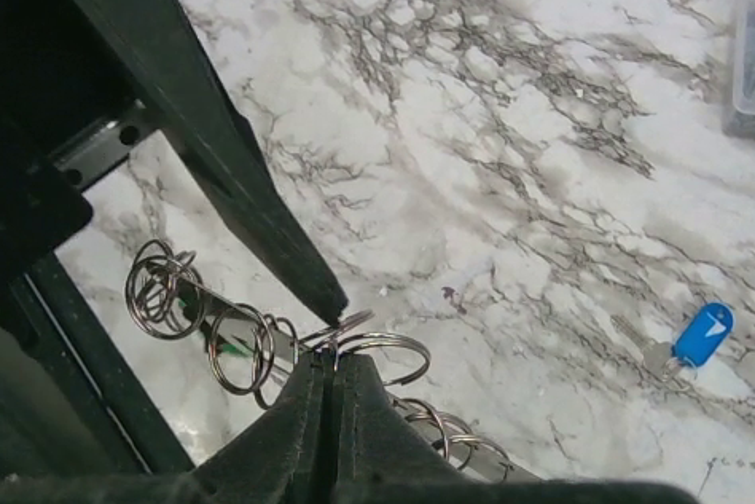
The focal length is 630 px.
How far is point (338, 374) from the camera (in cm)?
12.4
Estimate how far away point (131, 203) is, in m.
0.515
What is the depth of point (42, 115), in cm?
15.3
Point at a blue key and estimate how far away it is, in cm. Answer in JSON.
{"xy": [711, 324], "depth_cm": 39.8}
